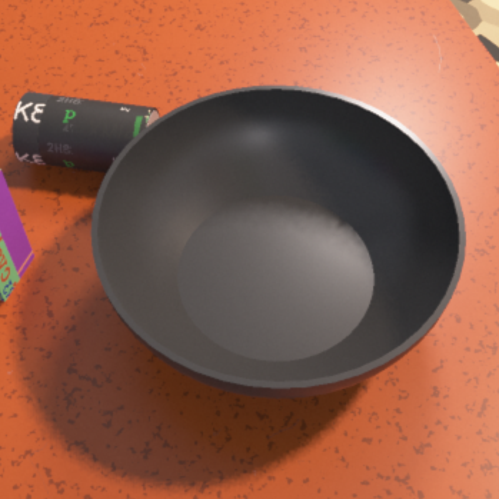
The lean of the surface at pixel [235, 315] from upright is 90 deg.
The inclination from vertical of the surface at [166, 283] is 54 deg.
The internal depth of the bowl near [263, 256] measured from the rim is 4cm.
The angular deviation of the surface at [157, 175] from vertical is 33 deg.
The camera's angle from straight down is 34 deg.
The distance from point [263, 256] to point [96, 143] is 9cm.
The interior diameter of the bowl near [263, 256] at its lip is 14cm.
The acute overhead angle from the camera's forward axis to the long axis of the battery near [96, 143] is 80 deg.
